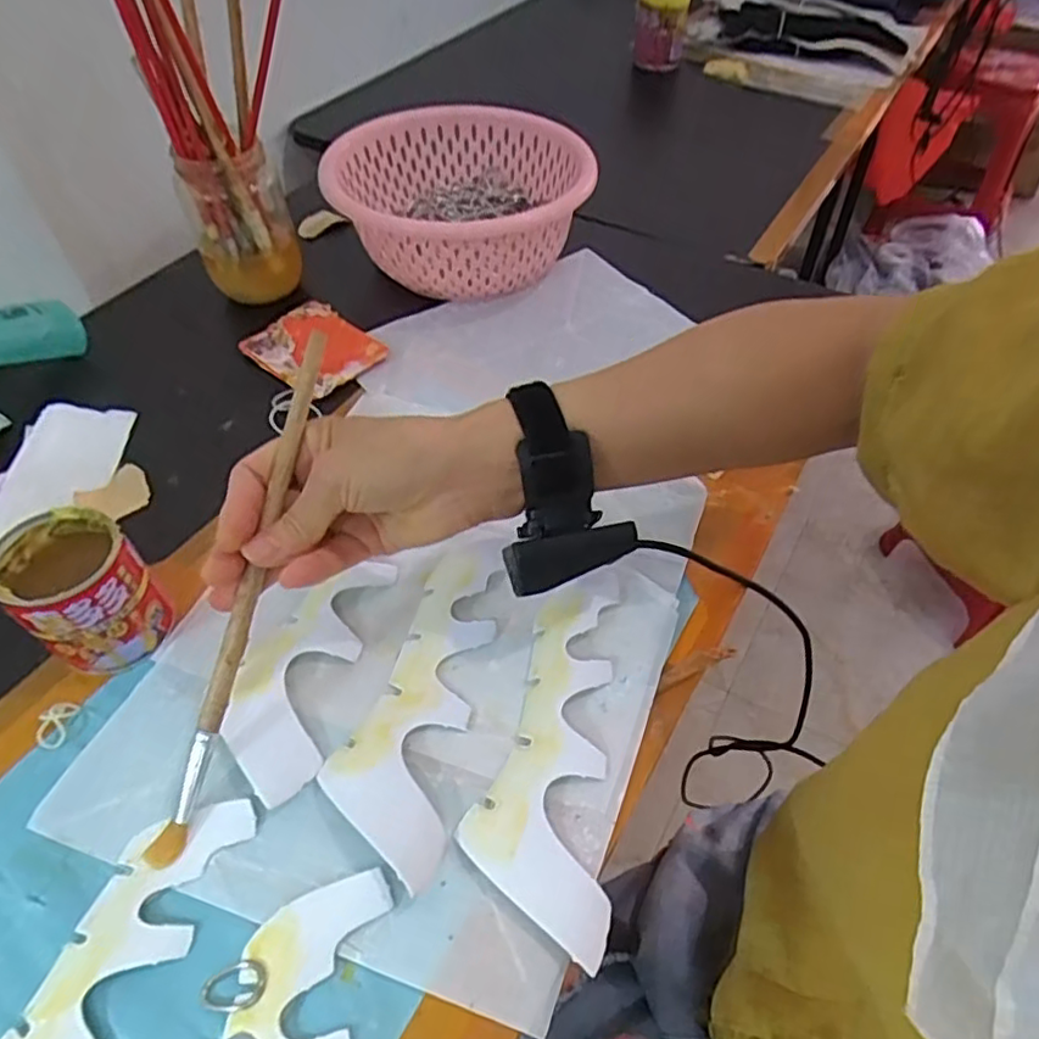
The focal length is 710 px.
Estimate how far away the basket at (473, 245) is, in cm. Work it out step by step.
Edge pixels: (317, 184), (596, 184)
True size across the view ≈ 24.8 cm
Size in pixels = 596 − 317 = 279 px
Distance from the camera = focal length × true size / size in pixels = 710 × 24.8 / 279 = 63.1 cm
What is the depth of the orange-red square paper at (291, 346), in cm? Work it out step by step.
Edge pixels: (239, 345), (387, 355)
True size across the view ≈ 12.0 cm
Size in pixels = √((387 − 239)² + (355 − 345)²) = 148 px
Distance from the camera = focal length × true size / size in pixels = 710 × 12.0 / 148 = 57.6 cm
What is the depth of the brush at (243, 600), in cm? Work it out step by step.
Edge pixels: (322, 346), (157, 870)
True size across the view ≈ 27.2 cm
Size in pixels = √((322 − 157)² + (870 − 346)²) = 549 px
Distance from the camera = focal length × true size / size in pixels = 710 × 27.2 / 549 = 35.2 cm
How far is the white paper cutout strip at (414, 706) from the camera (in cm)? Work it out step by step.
Edge pixels: (471, 545), (395, 876)
True size across the view ≈ 18.6 cm
Size in pixels = √((471 − 395)² + (876 − 545)²) = 340 px
Distance from the camera = focal length × true size / size in pixels = 710 × 18.6 / 340 = 38.8 cm
